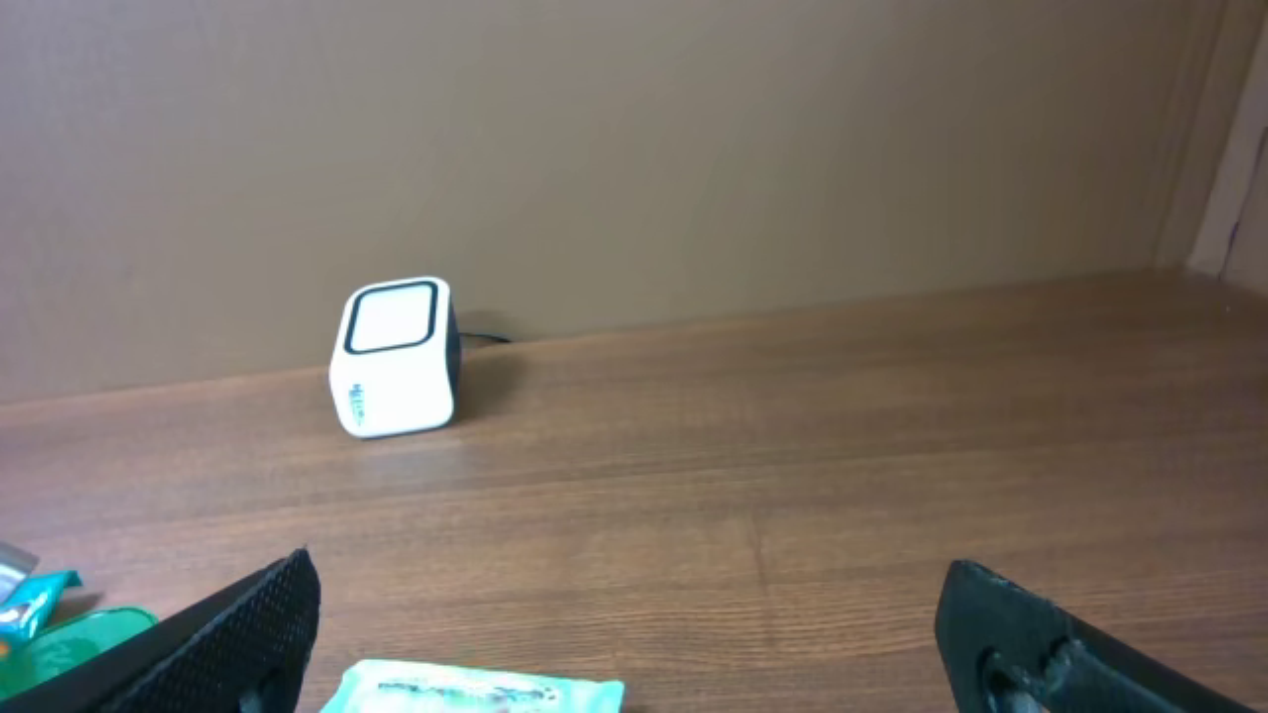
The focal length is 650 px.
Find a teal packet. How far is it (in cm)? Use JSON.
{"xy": [385, 684], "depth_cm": 26.9}
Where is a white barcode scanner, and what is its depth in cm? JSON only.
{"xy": [399, 345], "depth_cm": 49.5}
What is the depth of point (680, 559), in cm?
35.0
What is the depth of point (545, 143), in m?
0.557
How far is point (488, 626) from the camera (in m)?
0.323
